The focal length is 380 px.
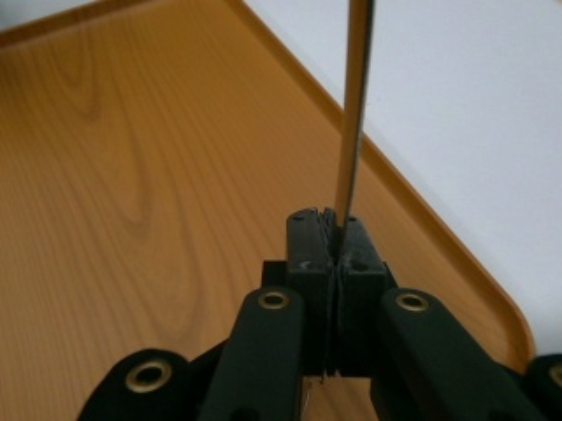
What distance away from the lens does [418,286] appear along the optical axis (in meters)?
0.200

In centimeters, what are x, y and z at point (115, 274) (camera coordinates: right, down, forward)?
(-9.0, 3.5, 20.6)

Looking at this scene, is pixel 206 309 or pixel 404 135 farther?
pixel 404 135

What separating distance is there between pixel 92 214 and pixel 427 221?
194 millimetres

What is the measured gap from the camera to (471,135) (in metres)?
0.255

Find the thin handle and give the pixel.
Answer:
(353,106)

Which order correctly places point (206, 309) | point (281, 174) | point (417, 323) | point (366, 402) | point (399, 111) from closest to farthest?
point (417, 323) < point (366, 402) < point (206, 309) < point (281, 174) < point (399, 111)

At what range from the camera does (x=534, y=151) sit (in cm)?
24.8

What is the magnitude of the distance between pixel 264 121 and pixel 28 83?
180 millimetres

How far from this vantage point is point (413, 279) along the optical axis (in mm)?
201

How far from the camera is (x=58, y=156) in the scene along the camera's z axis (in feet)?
0.810

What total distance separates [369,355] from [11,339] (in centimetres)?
19.5

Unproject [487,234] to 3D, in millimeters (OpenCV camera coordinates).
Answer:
(119, 14, 219)

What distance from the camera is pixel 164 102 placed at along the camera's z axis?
0.880ft

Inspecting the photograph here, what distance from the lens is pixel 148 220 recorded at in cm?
22.2

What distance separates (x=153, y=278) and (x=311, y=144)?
126mm

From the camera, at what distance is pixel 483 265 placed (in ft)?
0.689

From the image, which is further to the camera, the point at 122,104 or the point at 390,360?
the point at 122,104
